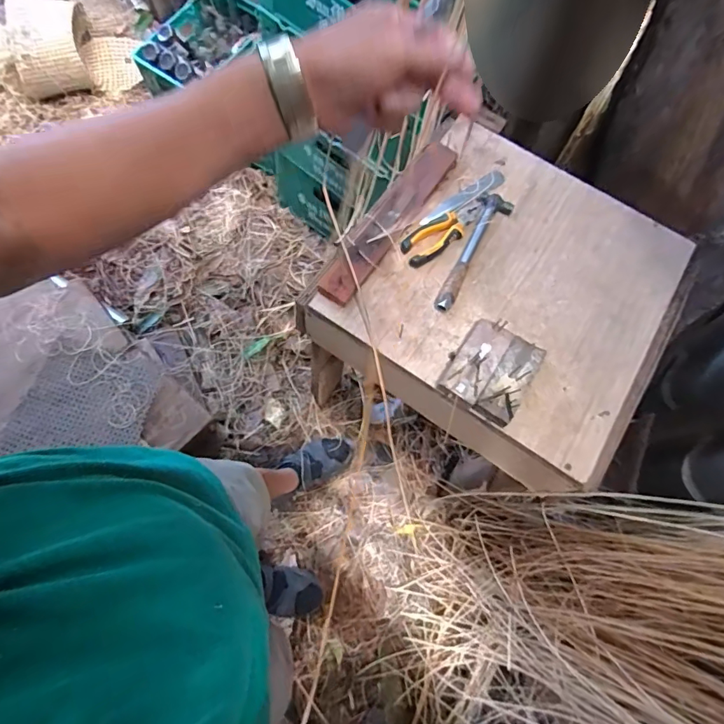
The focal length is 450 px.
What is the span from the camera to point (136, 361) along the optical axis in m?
1.163

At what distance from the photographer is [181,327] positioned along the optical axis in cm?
139.0

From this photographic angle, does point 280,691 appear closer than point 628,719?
Yes

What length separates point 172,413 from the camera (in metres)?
1.140

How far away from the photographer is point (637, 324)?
2.268 ft

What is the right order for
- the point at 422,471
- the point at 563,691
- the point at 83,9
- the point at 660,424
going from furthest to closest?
the point at 83,9 > the point at 422,471 > the point at 660,424 > the point at 563,691

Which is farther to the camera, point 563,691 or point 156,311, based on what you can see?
point 156,311

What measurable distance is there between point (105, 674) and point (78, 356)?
3.596 ft

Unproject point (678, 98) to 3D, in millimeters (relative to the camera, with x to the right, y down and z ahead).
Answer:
(567, -472, 812)

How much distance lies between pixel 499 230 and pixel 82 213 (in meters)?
0.608

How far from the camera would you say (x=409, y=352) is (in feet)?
2.162

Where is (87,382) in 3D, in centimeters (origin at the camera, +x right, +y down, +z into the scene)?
(-68.1, 5.1, 112.4)

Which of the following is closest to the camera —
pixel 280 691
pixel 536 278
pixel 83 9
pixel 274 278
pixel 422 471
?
pixel 280 691

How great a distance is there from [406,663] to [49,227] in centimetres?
120.8

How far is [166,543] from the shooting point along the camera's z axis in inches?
12.69

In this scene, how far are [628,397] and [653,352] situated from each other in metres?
0.097

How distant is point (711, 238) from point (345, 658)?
1.222 m

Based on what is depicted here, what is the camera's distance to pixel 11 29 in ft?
5.167

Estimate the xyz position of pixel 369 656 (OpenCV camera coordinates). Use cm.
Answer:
(1.8, 74.0, 113.8)

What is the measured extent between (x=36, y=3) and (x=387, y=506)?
2108 mm

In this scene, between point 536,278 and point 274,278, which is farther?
point 274,278

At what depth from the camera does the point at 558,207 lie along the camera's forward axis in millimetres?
769

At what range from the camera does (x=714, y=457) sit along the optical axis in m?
0.946
